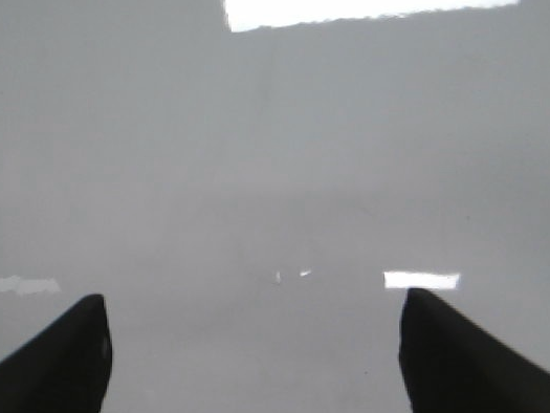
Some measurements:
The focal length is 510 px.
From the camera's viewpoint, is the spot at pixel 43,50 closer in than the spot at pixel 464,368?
no
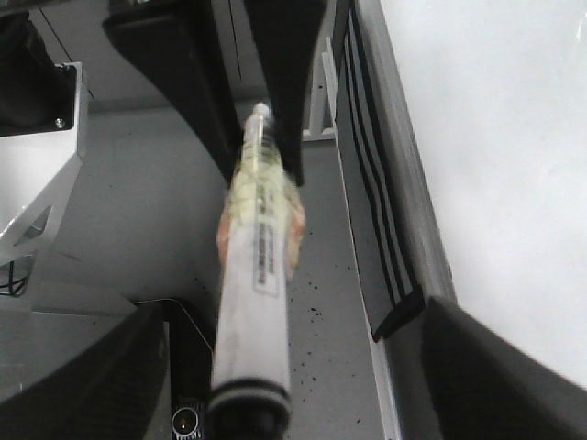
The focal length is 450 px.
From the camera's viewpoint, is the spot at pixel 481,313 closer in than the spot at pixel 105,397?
no
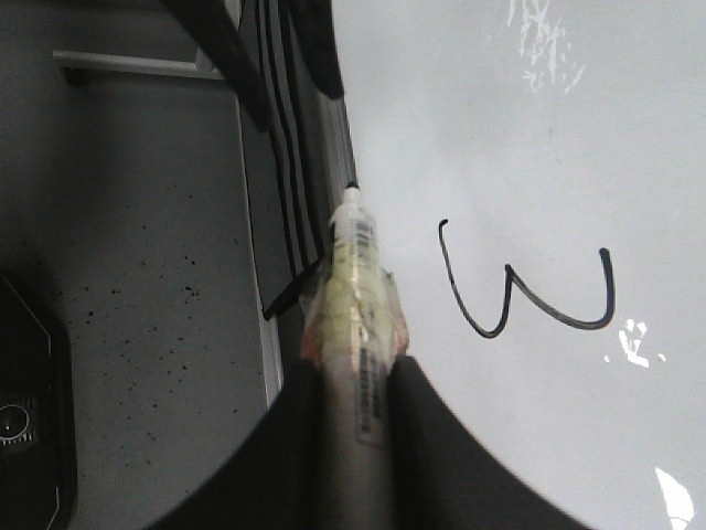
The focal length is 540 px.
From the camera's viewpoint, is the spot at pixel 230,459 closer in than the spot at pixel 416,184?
yes
